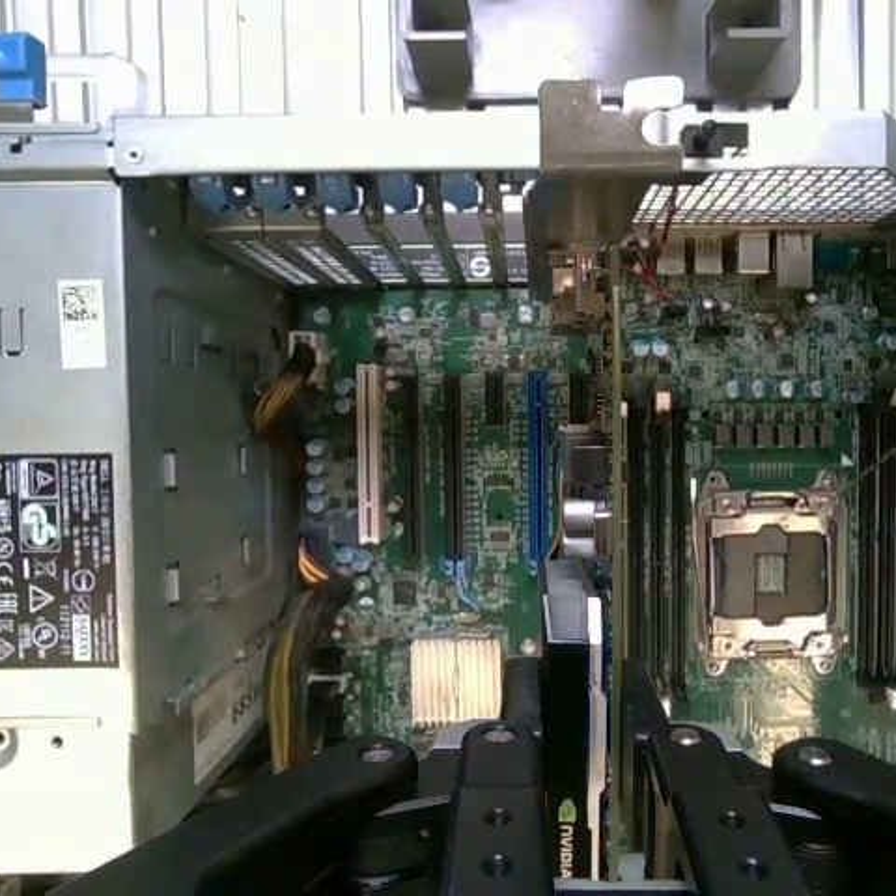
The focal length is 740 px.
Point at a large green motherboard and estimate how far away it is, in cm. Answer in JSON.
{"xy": [770, 378], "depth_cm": 36.2}
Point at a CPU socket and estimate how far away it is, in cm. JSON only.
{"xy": [766, 546], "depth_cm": 36.4}
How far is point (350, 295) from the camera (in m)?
0.359
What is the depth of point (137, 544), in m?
0.223
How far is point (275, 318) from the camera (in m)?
0.343
